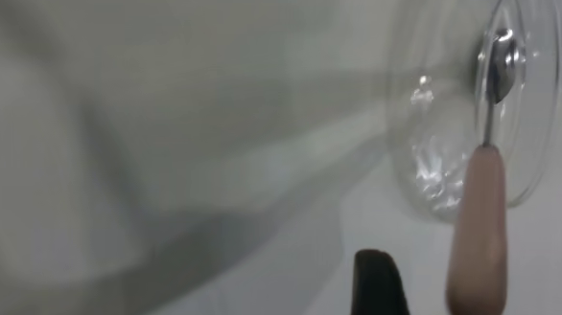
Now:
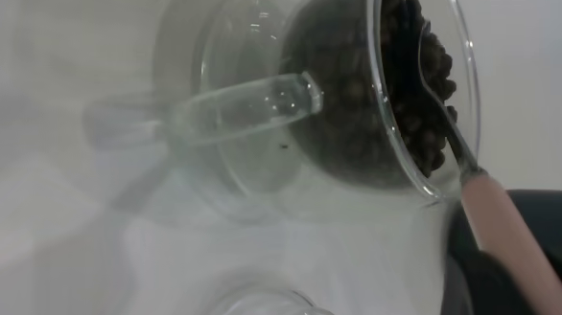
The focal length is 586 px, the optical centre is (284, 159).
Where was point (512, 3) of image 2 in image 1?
out of view
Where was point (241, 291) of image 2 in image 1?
out of view
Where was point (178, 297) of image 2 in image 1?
out of view
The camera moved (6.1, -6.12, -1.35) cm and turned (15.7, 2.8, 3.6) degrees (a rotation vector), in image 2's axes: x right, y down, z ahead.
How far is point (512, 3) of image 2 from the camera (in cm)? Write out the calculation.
In image 1: out of view, so can't triangulate
Depth ≈ 60.0 cm
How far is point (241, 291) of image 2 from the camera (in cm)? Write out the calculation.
In image 1: out of view, so can't triangulate
Depth ≈ 22.8 cm
